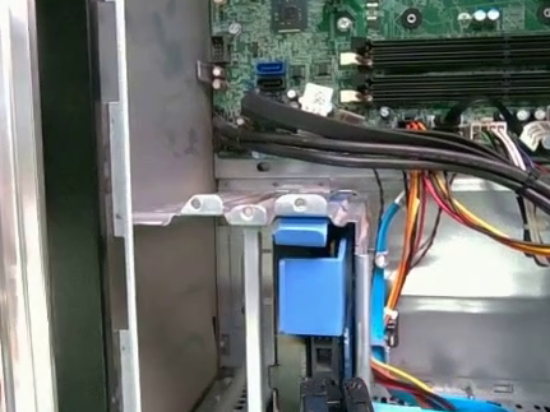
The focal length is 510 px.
Depth check: which is nearer the camera, the spot at (212, 33) or the disk at (312, 294)?
=> The disk at (312, 294) is the nearer one.
What's the depth of the spot at (471, 387) in this frame? A rough figure will do.
=> Somewhere near 313mm.
Is the spot at (157, 200) more remote from the camera than the metal drive cage at (278, 209)?
=> yes
Which is closer to the camera if you compare the spot at (63, 179) and the spot at (169, 188)?
=> The spot at (63, 179) is closer to the camera.
